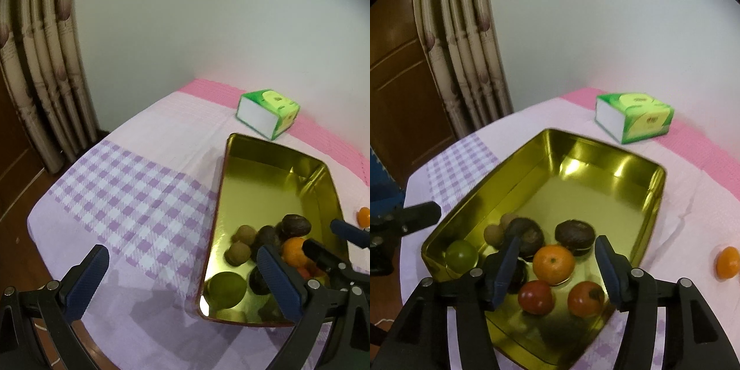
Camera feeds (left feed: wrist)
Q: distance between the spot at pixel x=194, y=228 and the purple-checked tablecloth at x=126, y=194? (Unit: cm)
approximately 9.9cm

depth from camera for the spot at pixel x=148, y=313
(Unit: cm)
approximately 14.4cm

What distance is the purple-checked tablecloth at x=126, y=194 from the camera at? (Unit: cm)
approximately 23.0cm

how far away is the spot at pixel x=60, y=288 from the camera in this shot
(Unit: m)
approximately 0.057m

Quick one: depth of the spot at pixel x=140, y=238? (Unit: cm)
approximately 19.3cm

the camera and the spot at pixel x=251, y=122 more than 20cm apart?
yep

